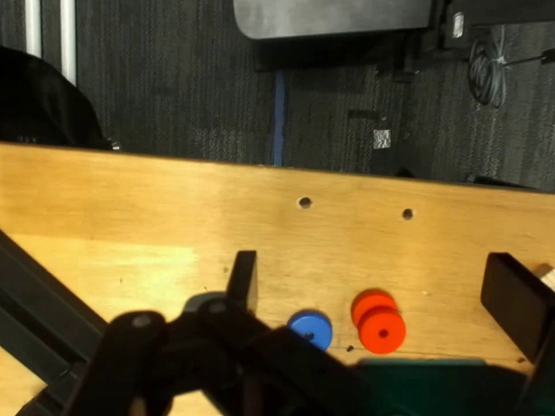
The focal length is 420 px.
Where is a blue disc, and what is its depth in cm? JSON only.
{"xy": [310, 324], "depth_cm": 32.8}
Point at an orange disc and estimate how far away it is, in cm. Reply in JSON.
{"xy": [381, 330], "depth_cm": 32.7}
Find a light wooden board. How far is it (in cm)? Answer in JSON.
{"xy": [135, 224], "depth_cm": 32.0}
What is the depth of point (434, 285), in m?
0.337
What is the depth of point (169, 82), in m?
1.127
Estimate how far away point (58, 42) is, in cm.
108.6
